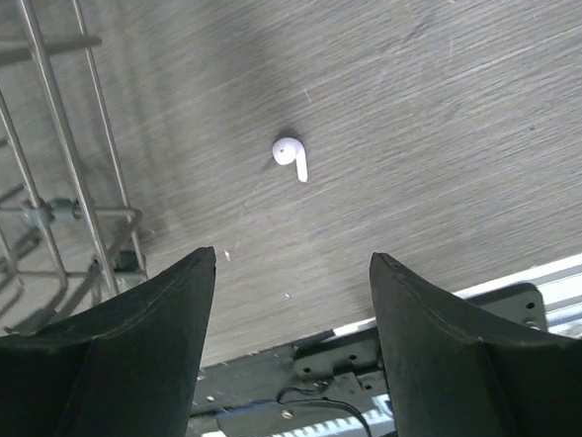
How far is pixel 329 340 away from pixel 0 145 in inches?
10.57

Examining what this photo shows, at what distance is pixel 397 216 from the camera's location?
0.850ft

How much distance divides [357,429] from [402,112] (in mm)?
304

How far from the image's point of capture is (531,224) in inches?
10.22

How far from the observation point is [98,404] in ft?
0.219

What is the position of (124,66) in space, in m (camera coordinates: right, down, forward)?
(-0.094, -0.086, 0.218)

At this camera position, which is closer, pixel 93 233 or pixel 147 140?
pixel 93 233

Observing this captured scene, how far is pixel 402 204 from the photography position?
25.5cm

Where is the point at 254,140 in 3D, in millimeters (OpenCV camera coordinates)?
(-22, -48, 237)

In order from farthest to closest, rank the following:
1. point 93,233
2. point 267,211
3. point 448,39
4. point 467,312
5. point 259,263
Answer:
1. point 259,263
2. point 267,211
3. point 448,39
4. point 93,233
5. point 467,312

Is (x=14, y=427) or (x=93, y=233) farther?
(x=93, y=233)

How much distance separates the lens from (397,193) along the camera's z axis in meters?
0.251

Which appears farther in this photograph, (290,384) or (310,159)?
(290,384)

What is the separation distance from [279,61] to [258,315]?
18.9cm

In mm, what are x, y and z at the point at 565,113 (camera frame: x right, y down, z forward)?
(162, -62, 222)

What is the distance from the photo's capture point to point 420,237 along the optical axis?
267 mm

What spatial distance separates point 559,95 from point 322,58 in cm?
13.9

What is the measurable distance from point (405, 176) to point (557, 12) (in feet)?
0.380

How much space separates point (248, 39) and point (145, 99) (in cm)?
7.0

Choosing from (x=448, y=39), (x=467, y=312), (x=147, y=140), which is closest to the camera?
(x=467, y=312)

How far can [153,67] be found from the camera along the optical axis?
21.7 cm

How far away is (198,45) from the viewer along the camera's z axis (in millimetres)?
211

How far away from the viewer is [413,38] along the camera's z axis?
0.205m
